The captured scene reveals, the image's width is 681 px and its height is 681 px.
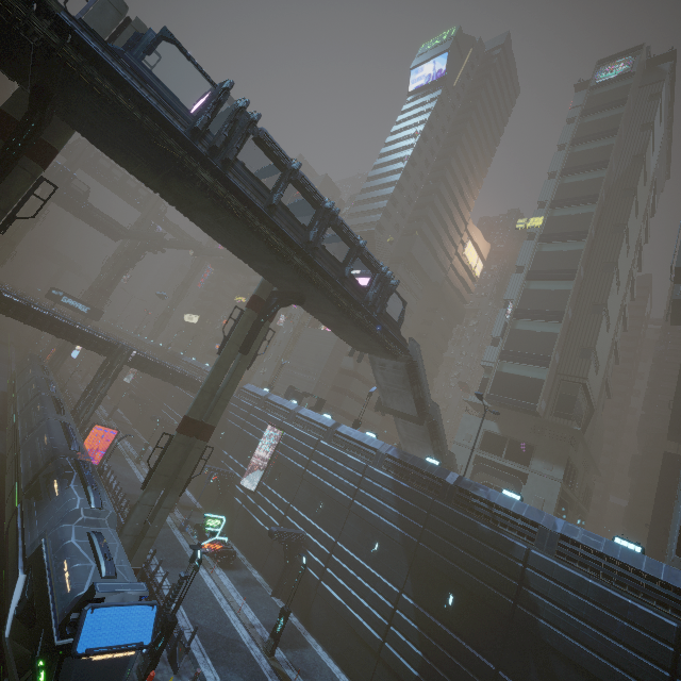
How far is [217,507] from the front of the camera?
35219 millimetres

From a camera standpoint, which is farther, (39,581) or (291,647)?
(291,647)

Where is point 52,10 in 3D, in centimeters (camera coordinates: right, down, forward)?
(-894, -1026, 1057)

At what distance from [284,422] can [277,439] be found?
1.84 meters

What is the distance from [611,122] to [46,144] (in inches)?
2595

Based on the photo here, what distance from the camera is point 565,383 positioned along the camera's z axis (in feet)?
130

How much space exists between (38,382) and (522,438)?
5562 centimetres

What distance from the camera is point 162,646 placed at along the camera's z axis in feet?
50.3

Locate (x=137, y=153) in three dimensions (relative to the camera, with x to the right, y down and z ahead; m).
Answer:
(-8.75, -8.06, 14.70)

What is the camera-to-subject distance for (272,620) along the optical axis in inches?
922

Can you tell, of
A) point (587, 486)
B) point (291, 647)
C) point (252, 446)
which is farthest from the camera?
point (587, 486)

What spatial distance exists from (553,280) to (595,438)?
23.2 meters

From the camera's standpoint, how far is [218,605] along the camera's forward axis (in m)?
22.3

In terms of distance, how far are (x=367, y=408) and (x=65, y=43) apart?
52154mm

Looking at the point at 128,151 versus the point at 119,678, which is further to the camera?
the point at 128,151

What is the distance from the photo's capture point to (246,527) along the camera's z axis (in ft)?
106

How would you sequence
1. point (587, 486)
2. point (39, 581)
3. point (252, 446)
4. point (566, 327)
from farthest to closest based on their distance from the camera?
point (587, 486) > point (566, 327) > point (252, 446) > point (39, 581)

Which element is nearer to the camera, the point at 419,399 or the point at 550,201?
the point at 419,399

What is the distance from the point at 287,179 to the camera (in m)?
17.1

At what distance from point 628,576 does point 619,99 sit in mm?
63003

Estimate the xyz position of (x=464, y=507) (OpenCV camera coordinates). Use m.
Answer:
(8.10, 10.88, 22.25)

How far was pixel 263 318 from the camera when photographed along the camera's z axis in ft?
76.7

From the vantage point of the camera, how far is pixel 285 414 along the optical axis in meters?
36.7
